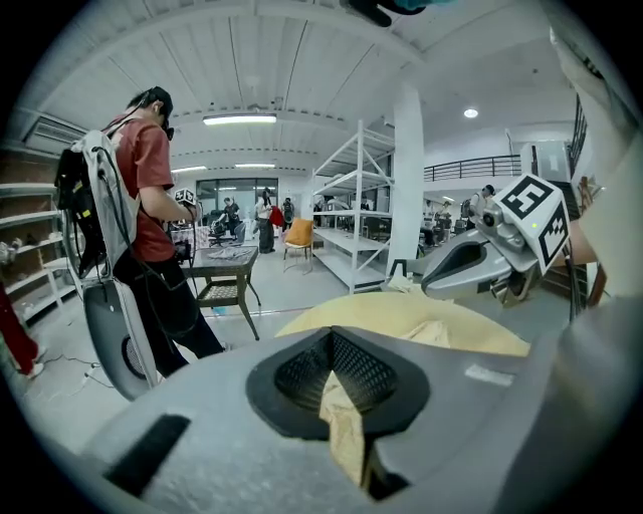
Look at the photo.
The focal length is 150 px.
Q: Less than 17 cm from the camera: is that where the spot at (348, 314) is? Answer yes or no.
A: no
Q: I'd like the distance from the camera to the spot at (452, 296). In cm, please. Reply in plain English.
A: Looking through the camera, the spot at (452, 296) is about 14.1 cm away.
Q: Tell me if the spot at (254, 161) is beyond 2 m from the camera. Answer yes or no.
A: yes
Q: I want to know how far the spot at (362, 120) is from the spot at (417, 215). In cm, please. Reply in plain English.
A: Taking depth into account, the spot at (362, 120) and the spot at (417, 215) are 119.5 cm apart.
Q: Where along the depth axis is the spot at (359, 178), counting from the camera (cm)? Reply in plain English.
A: The camera sees the spot at (359, 178) at a depth of 145.9 cm.
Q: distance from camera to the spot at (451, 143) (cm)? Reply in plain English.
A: The camera sees the spot at (451, 143) at a depth of 456.6 cm.
